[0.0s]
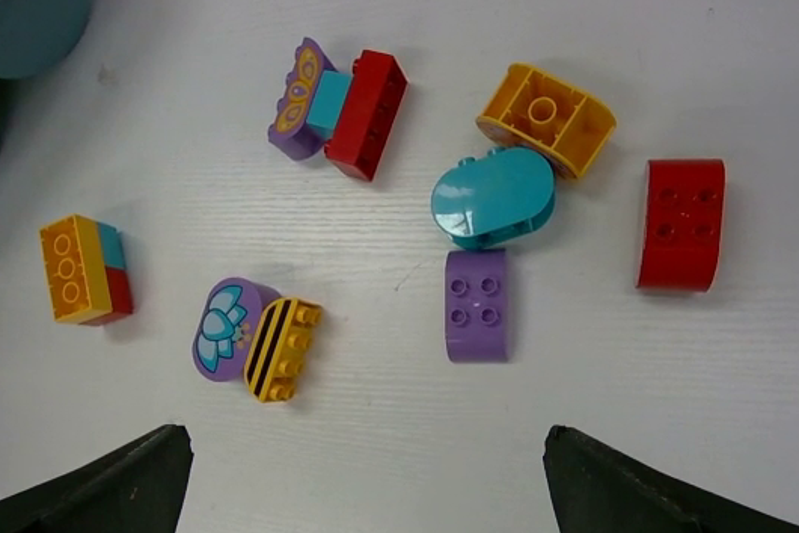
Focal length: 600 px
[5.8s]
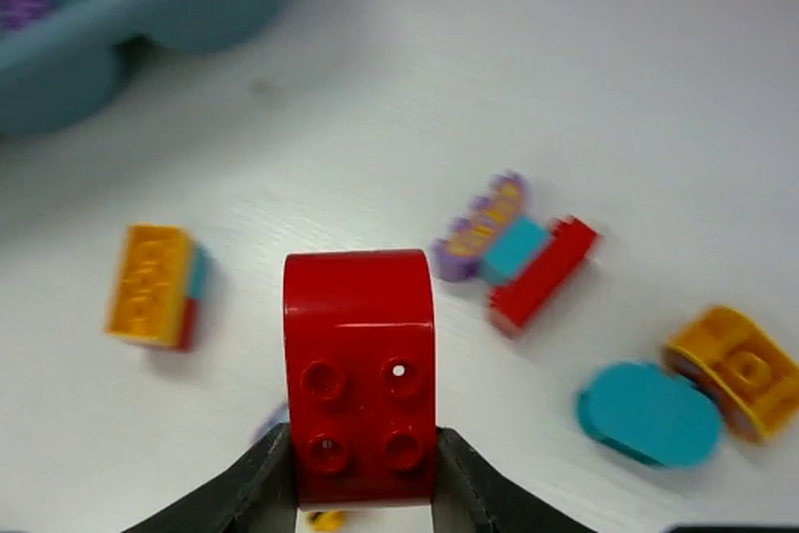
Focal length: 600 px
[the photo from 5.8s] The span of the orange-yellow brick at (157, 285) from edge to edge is 3.5 cm.
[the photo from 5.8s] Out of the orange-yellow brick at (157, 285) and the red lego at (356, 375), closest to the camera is the red lego.
